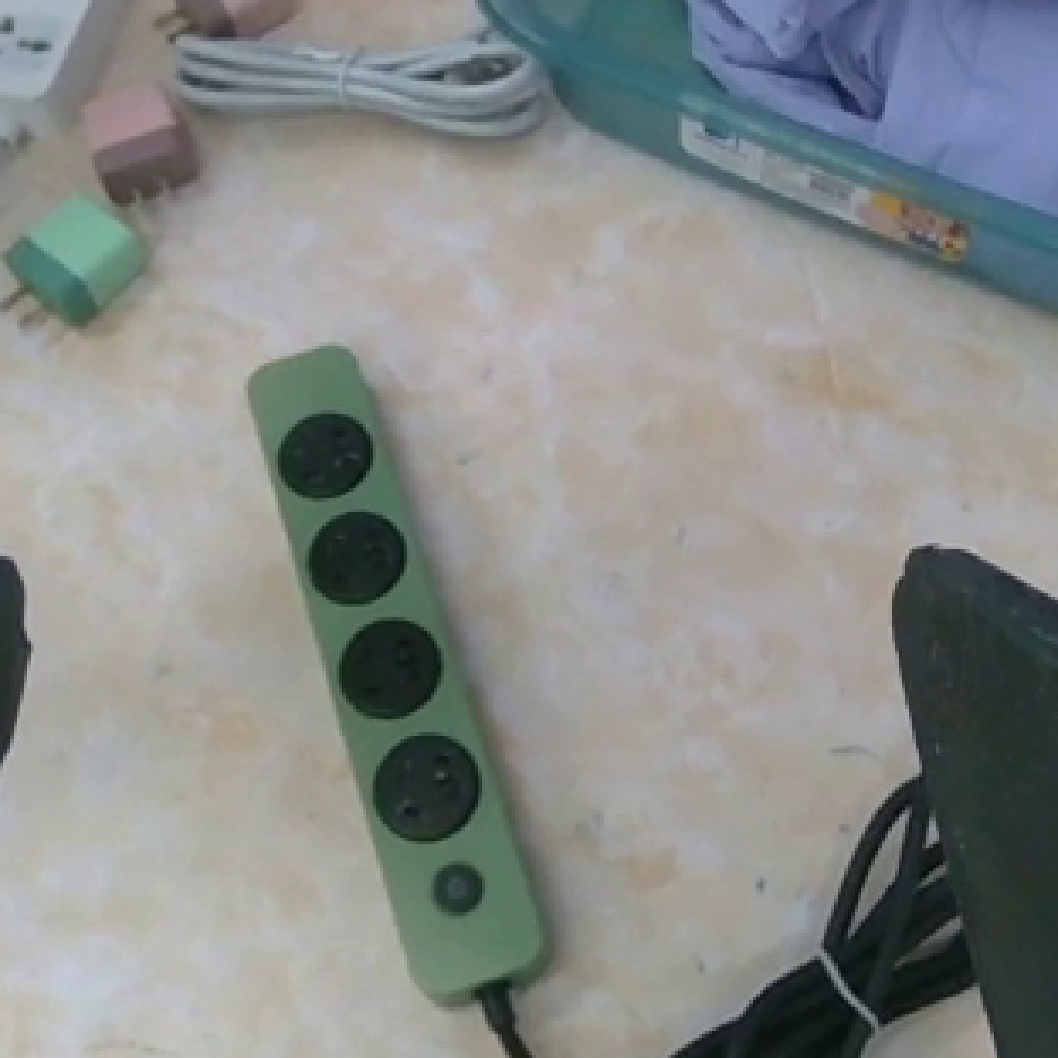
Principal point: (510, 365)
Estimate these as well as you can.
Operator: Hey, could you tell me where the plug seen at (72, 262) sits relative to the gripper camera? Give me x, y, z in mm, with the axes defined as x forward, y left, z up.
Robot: (620, 185, 44)
